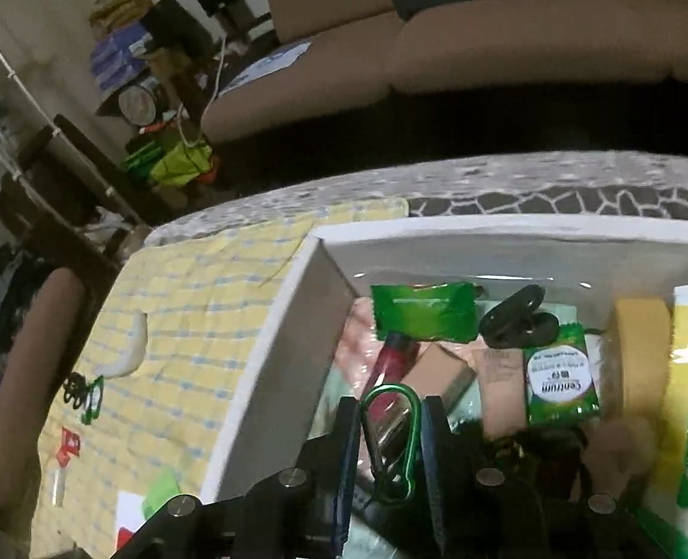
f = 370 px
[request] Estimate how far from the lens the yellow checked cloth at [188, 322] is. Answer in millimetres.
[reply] 380mm
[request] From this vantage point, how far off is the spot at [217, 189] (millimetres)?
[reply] 1360mm
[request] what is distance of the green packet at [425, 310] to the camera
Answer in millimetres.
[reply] 185mm
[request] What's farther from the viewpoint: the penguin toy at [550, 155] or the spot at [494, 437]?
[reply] I'd need a view that shows the penguin toy, and this one doesn't.
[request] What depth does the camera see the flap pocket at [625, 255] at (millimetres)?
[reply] This photo doesn't show any flap pocket.
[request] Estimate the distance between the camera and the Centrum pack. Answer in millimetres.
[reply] 136mm
